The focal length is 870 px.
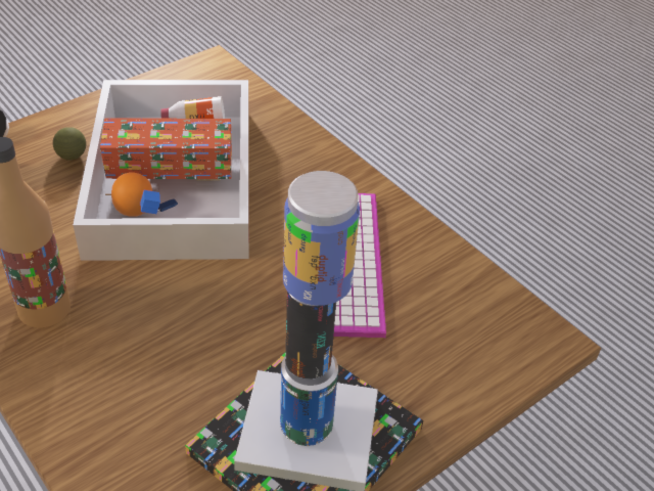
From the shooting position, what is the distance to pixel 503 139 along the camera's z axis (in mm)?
2710

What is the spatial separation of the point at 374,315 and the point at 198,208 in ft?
1.19

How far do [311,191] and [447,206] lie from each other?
66.76 inches

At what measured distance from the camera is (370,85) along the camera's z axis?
2889 millimetres

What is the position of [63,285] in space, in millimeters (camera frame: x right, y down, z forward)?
(-373, 57, 1215)

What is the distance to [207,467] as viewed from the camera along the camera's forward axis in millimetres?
1071

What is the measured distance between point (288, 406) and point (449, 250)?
1.555 ft

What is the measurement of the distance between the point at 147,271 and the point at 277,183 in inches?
11.36

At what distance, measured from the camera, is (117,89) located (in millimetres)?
1542

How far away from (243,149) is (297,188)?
617 mm

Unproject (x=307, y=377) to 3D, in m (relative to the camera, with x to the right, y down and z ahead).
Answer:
(-0.022, 0.149, 0.976)

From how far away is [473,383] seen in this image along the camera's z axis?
1197mm

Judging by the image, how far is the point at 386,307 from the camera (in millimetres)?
1288

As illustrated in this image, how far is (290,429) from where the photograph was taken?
104.2 cm

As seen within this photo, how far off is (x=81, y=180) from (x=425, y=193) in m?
1.26

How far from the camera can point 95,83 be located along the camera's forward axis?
9.275ft

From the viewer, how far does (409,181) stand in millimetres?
2544

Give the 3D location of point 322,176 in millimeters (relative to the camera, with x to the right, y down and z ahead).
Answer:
(-4, -66, 835)
